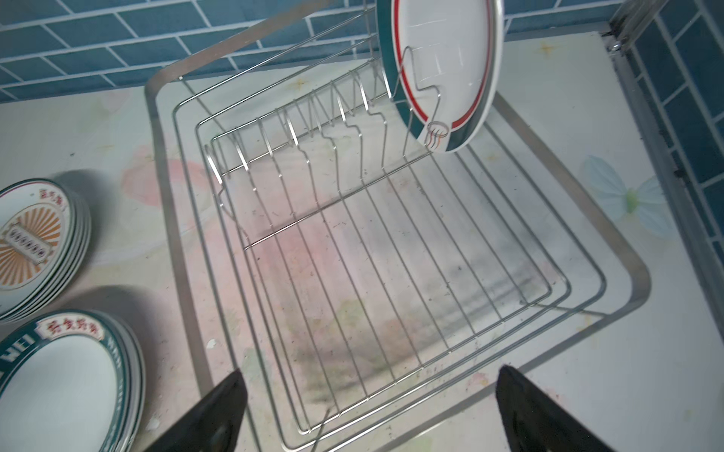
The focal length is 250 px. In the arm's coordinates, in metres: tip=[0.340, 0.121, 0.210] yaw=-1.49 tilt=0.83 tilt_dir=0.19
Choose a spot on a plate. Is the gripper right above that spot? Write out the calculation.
Plate: pixel (69, 335)
Spot straight below the gripper: (387, 351)
Gap right in the image ≈ -0.370 m
Gap up in the image ≈ 0.020 m
Image right, in the arm's axes = (cos(yaw), sin(yaw)) = (cos(-1.49), sin(-1.49)) = (0.081, -0.997)
Image up, in the arm's axes = (-sin(yaw), cos(yaw)) = (0.997, 0.081)
Move = gap right * image right + gap up * image up = -0.370 * (0.081, -0.997) + 0.020 * (0.997, 0.081) = (-0.010, 0.371) m
Target = tip + move = (0.340, 0.121) + (-0.010, 0.371) = (0.330, 0.492) m
Distance to move = sqrt((-0.010)^2 + 0.371^2) = 0.371 m
Lined up (within 0.02 m)? 0.371 >= 0.02, so no
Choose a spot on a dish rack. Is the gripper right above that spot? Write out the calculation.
Dish rack: pixel (396, 259)
Spot straight below the gripper: (387, 351)
Gap right in the image ≈ 0.014 m
Gap up in the image ≈ 0.096 m
Image right, in the arm's axes = (cos(yaw), sin(yaw)) = (cos(-1.49), sin(-1.49)) = (0.081, -0.997)
Image up, in the arm's axes = (-sin(yaw), cos(yaw)) = (0.997, 0.081)
Move = gap right * image right + gap up * image up = 0.014 * (0.081, -0.997) + 0.096 * (0.997, 0.081) = (0.097, -0.006) m
Target = tip + move = (0.340, 0.121) + (0.097, -0.006) = (0.437, 0.115) m
Distance to move = sqrt(0.097^2 + (-0.006)^2) = 0.097 m
Lined up (within 0.02 m)? 0.097 >= 0.02, so no
